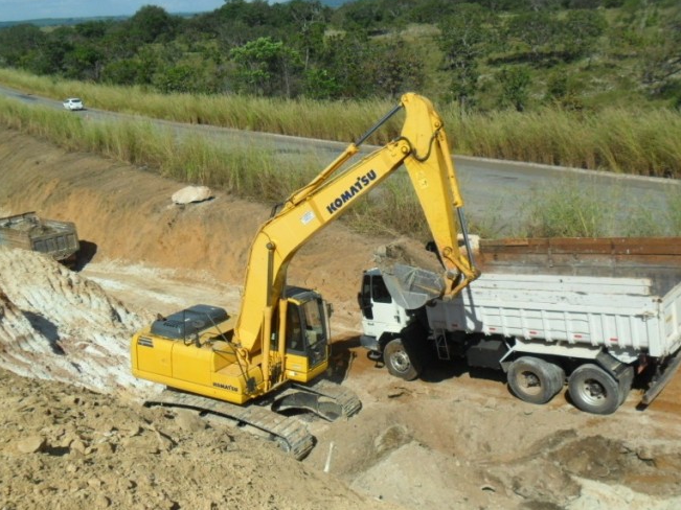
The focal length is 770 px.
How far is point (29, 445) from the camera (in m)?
7.06
